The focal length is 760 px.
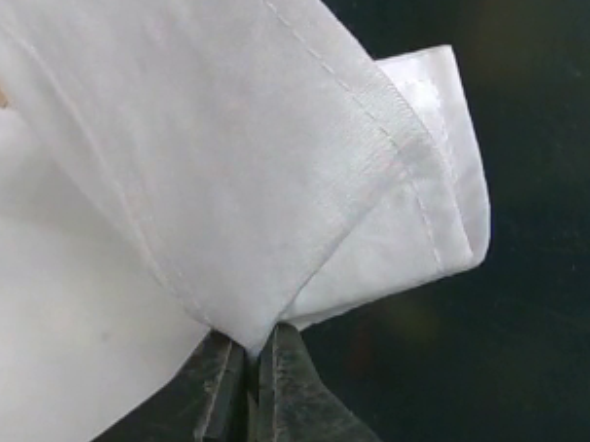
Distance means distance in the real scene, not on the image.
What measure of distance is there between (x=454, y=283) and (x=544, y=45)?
16.2 cm

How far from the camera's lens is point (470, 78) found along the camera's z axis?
1.433ft

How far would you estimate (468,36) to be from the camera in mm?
438

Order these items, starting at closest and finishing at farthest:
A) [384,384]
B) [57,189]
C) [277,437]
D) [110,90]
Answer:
[277,437] < [110,90] < [57,189] < [384,384]

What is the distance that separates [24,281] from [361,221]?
21.3cm

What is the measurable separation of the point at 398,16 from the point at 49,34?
29.5cm

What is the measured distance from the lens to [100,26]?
0.449 feet

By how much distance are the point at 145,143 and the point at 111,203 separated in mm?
15

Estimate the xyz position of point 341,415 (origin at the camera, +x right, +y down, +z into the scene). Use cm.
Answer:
(0.6, 2.4, 9.4)

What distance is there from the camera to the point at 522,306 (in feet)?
1.482

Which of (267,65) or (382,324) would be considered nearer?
(267,65)

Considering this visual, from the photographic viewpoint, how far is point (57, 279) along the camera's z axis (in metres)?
0.305

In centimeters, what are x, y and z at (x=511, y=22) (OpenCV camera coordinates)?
(12.8, -11.7, 45.6)

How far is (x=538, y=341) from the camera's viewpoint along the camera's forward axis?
18.01 inches

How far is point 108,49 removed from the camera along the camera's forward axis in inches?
5.40

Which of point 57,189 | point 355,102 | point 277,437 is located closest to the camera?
point 277,437

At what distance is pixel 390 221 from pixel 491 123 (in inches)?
13.13

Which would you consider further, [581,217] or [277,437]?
[581,217]

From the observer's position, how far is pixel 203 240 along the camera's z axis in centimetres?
13.2

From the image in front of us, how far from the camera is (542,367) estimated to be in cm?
45.8

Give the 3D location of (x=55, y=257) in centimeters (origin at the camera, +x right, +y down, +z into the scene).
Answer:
(-9.7, 1.5, 30.6)

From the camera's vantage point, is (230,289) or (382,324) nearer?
(230,289)

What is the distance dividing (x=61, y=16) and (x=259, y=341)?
7.1cm
